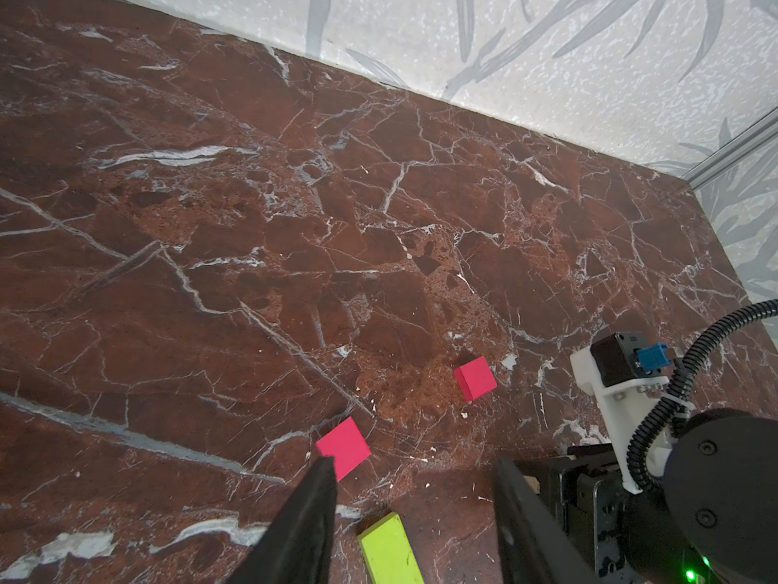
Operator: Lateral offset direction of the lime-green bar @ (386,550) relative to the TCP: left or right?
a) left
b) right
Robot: a) left
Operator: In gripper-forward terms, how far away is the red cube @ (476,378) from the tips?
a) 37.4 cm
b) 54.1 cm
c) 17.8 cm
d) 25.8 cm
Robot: c) 17.8 cm
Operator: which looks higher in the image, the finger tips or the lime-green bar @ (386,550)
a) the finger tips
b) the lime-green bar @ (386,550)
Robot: a) the finger tips
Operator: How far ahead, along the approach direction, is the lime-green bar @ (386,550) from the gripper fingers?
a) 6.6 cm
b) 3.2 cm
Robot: a) 6.6 cm
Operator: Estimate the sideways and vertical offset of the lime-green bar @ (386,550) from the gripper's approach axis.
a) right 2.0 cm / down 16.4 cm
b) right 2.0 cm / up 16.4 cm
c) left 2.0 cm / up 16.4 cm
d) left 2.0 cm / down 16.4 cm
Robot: d) left 2.0 cm / down 16.4 cm
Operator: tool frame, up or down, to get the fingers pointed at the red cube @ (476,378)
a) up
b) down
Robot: b) down
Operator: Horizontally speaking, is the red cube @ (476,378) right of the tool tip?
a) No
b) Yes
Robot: b) Yes
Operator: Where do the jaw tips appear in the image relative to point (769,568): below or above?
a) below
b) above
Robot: b) above
